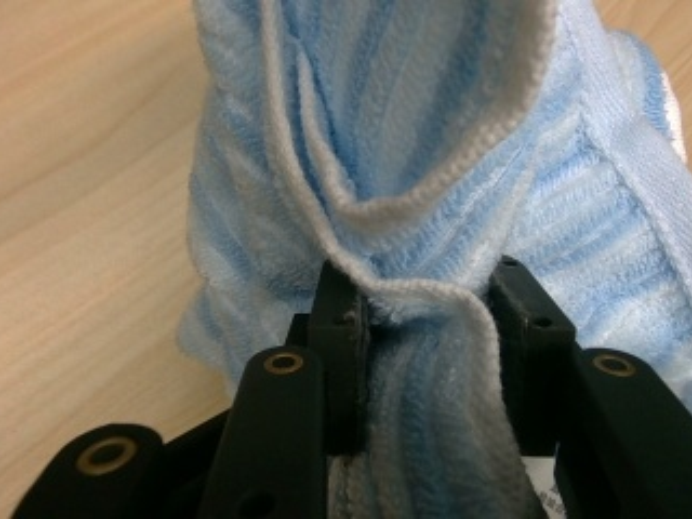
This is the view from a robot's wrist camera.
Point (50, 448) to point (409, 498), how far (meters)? roughly 0.148 m
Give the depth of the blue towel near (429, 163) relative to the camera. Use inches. roughly 3.3 in
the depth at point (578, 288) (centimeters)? roughly 11.1 cm
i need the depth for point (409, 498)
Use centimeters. roughly 7.4 cm
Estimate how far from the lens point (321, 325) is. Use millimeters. roughly 77 mm
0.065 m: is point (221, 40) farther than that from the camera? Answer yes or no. yes
